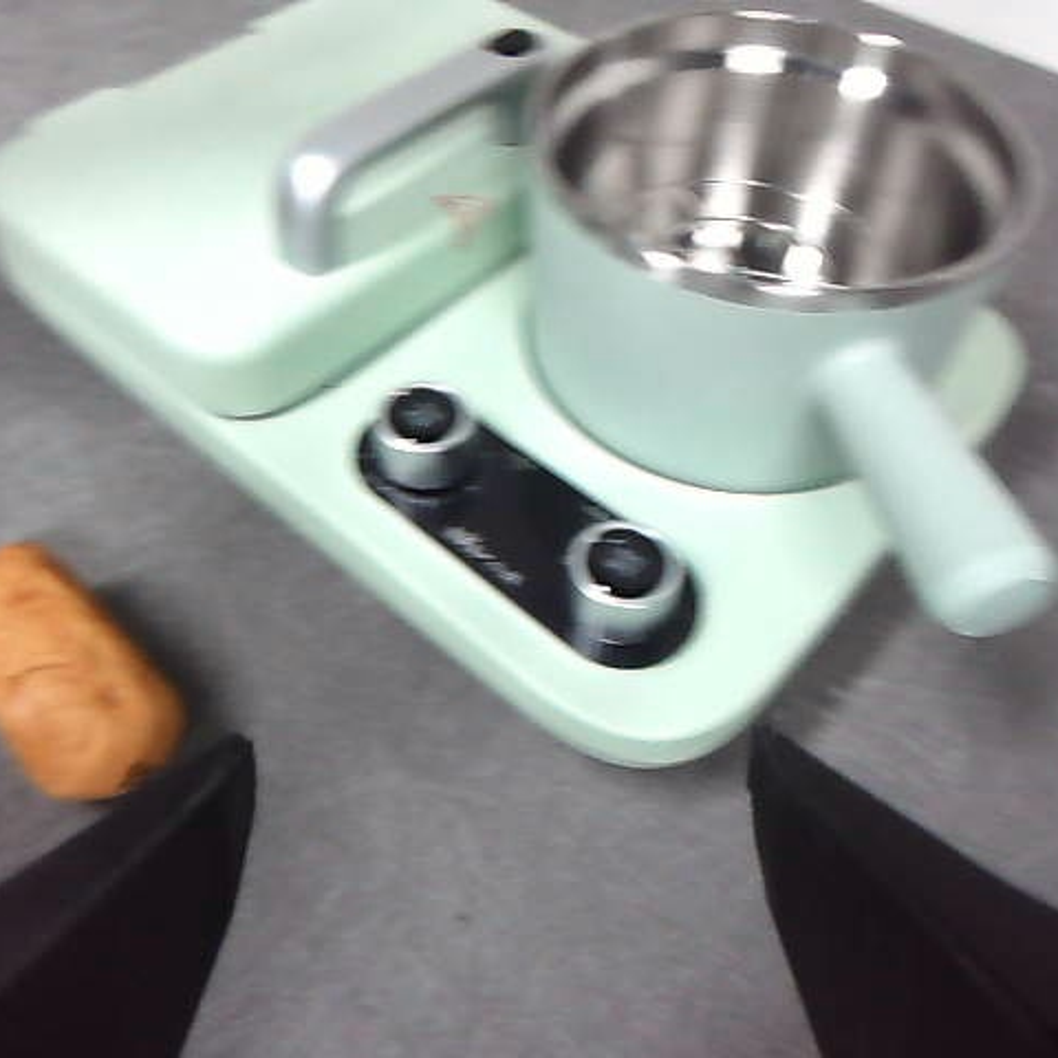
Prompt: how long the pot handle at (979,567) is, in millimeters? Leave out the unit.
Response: 88

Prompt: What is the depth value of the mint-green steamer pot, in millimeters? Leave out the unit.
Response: 381

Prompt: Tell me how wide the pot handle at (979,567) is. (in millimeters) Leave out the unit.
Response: 30

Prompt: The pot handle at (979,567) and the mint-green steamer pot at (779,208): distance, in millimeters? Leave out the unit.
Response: 192

